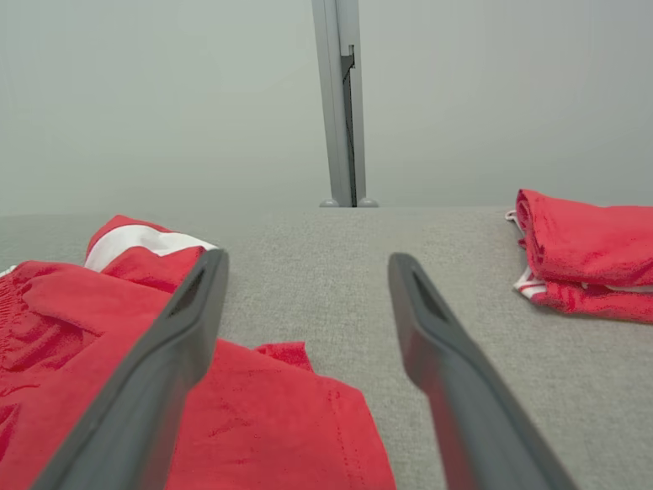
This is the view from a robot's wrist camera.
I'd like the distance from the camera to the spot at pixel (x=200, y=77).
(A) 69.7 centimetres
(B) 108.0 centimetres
A
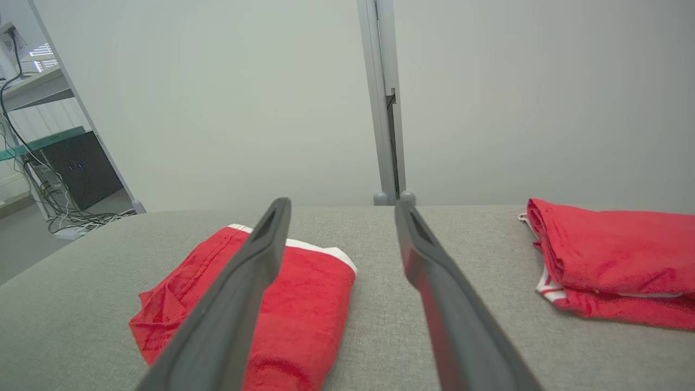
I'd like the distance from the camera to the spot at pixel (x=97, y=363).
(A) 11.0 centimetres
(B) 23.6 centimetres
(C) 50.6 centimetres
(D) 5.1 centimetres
B
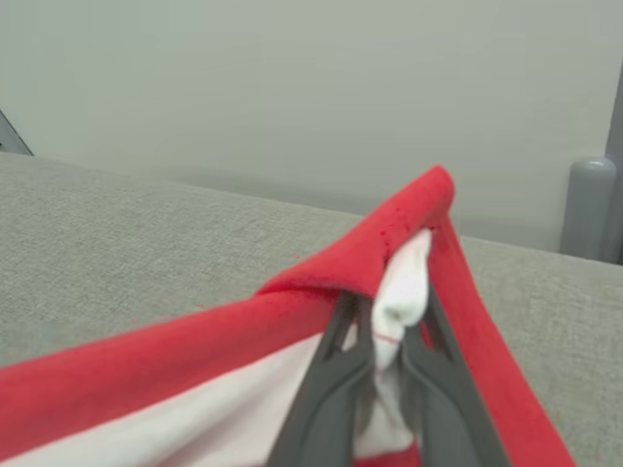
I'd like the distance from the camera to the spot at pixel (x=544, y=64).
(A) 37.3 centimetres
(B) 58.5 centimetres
A
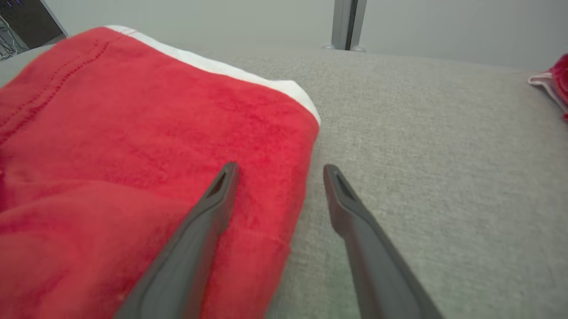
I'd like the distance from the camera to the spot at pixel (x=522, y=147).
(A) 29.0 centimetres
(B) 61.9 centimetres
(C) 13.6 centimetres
C
